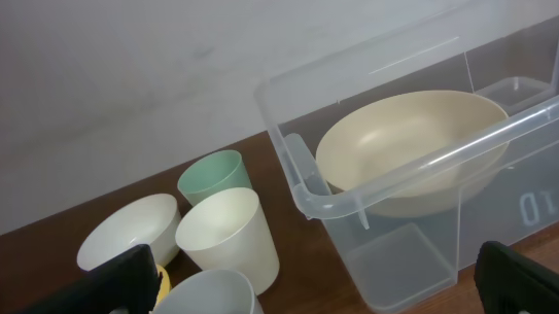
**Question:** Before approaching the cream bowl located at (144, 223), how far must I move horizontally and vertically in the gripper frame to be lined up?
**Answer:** Left by 233 mm, down by 218 mm

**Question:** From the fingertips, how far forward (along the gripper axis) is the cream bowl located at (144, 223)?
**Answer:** 277 mm

